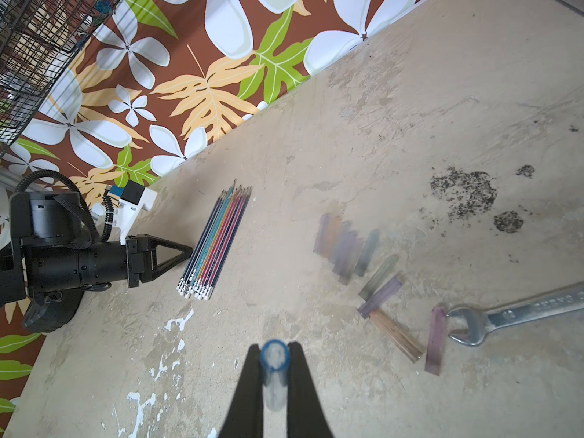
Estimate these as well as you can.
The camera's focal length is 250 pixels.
<question>30 cm — is the silver wrench at <536, 302> closer than that to the camera? Write 1 for yes and 0 for no.</question>
<answer>1</answer>
<question>I need to know which of the point at <141, 174> and the point at <262, 154> is farther from the camera.</question>
<answer>point at <141, 174></answer>
<question>From the camera, how far is the point at <307, 278> (centimetres)? Just the number.</question>
<answer>29.4</answer>
<question>The point at <276, 107> — depth (centimetres)? Just the number.</question>
<answer>50.8</answer>
<question>What's the depth of the point at <357, 319> in this frame (centimetres)? Just the number.</question>
<answer>24.7</answer>
<question>Camera-to-point at <312, 157> range (centimetres)? Just the number.</question>
<answer>38.3</answer>
<question>I want to know how far the point at <361, 323> is from the camera. [centimetres] Just the number.</question>
<answer>24.4</answer>
